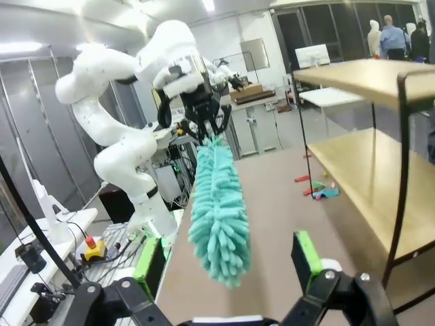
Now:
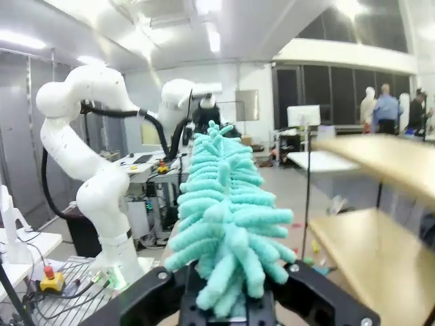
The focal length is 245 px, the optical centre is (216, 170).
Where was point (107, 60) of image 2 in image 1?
[106, 42]
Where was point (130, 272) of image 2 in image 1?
[163, 224]
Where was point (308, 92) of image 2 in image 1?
[313, 33]
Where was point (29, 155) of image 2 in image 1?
[51, 147]
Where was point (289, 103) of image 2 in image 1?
[296, 46]
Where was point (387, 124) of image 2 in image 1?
[396, 54]
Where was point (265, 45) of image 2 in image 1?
out of view
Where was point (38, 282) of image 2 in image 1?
[82, 255]
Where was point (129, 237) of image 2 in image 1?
[156, 192]
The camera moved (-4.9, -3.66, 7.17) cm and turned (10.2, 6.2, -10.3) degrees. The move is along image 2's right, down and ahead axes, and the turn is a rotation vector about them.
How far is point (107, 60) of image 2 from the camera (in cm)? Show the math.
Same point in image 1: (106, 42)
Lens distortion: too large to triangulate
Depth ≈ 412.7 cm
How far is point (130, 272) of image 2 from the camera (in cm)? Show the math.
Same point in image 1: (163, 224)
Lens distortion: too large to triangulate
Depth ≈ 75.2 cm
